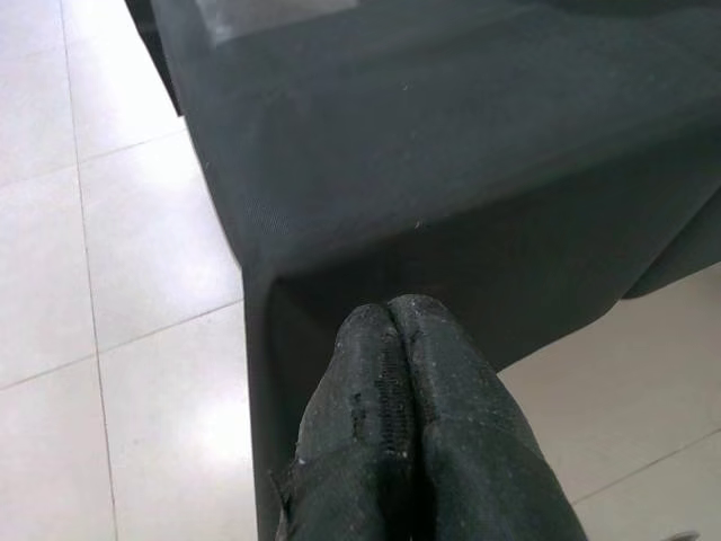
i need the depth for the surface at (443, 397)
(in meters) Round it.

0.06 meters or so.

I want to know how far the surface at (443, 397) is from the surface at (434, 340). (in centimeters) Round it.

They're about 1 centimeter apart.

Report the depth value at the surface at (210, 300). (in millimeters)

It's roughly 922 millimeters from the lens.

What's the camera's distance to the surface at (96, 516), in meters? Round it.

The surface at (96, 516) sits about 0.73 meters away.

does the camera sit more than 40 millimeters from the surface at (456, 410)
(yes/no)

Yes

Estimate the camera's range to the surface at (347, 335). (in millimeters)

81 millimeters or so.

